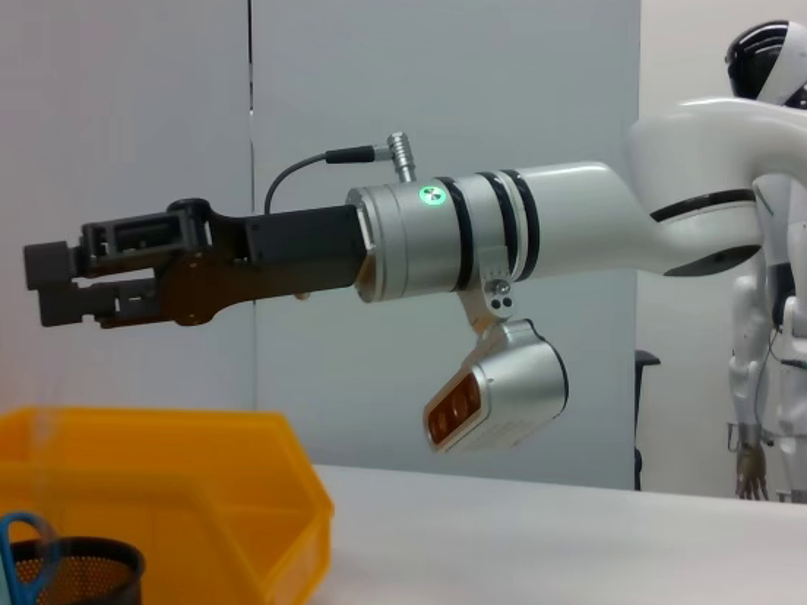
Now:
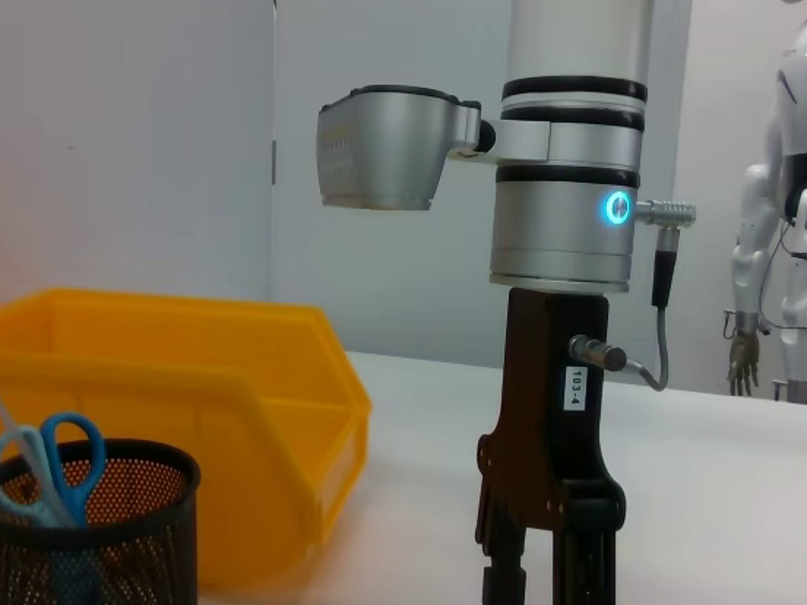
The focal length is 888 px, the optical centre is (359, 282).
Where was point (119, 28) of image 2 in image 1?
[99, 164]
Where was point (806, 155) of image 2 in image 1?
[787, 265]
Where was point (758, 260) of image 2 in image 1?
[753, 371]
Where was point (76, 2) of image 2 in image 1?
[58, 141]
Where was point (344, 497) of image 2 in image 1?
[302, 598]
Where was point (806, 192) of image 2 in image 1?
[789, 299]
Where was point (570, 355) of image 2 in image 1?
moved
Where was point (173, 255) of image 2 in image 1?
[152, 372]
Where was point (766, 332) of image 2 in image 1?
[770, 443]
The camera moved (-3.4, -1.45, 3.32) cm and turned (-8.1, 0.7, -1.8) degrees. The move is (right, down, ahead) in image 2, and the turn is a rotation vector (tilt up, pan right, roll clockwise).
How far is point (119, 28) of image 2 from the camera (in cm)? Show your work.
Same point in image 1: (99, 164)
Lens distortion: small
With the camera's turn undone = (99, 164) rotated by (8.1, -0.7, 1.8) degrees = (85, 24)
Shift in x = 85 - 119 = -34 px
Pixels from centre = 85 - 359 = -274 px
Depth = (focal length × move right - pixels from centre × move ahead) / shift = (888 × (-3.4) - (-274) × 3.32) / (-34) = (-3019.2 - (-909.68)) / (-34) = -2109.52 / (-34) = 62.0 cm
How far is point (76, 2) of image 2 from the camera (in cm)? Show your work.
Same point in image 1: (58, 141)
Lens distortion: small
With the camera's turn undone = (58, 141) rotated by (8.1, -0.7, 1.8) degrees = (42, -3)
Shift in x = 42 - 76 = -34 px
Pixels from centre = 42 - 359 = -317 px
Depth = (focal length × move right - pixels from centre × move ahead) / shift = (888 × (-3.4) - (-317) × 3.32) / (-34) = (-3019.2 - (-1052.44)) / (-34) = -1966.76 / (-34) = 57.8 cm
